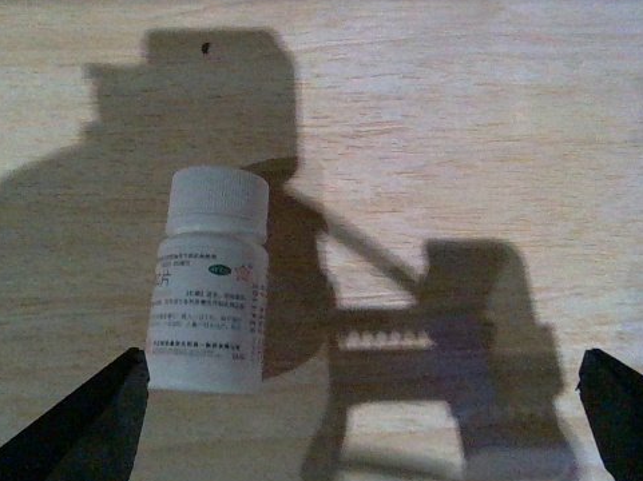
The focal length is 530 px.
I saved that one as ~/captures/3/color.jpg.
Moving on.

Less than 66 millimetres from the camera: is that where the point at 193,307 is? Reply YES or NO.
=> NO
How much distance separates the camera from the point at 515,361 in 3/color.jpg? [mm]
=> 171
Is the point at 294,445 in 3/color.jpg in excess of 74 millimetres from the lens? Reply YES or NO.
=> YES
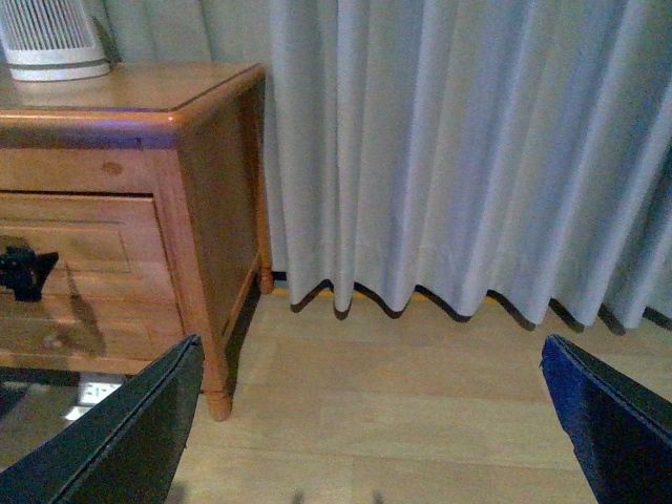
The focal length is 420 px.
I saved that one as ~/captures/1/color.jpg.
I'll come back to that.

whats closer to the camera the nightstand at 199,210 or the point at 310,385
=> nightstand at 199,210
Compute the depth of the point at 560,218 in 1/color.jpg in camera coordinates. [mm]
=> 736
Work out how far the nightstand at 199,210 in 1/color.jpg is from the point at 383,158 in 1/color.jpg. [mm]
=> 395
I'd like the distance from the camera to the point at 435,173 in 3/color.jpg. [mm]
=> 186
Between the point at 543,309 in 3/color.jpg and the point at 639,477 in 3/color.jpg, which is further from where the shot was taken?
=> point at 543,309 in 3/color.jpg
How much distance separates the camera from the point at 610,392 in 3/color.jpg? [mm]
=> 92
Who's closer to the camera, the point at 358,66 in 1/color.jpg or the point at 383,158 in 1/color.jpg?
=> point at 358,66 in 1/color.jpg
